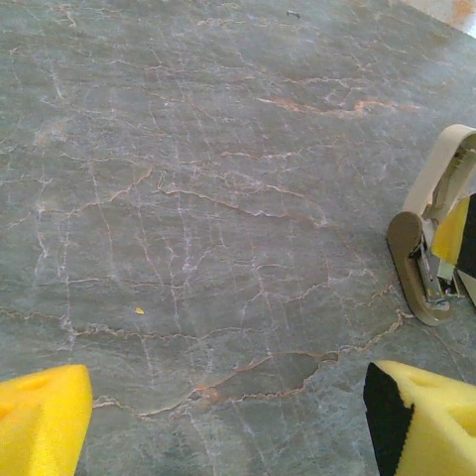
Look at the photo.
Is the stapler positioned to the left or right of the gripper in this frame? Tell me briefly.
To reach the stapler, the hand has to go right.
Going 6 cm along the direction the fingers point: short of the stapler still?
yes
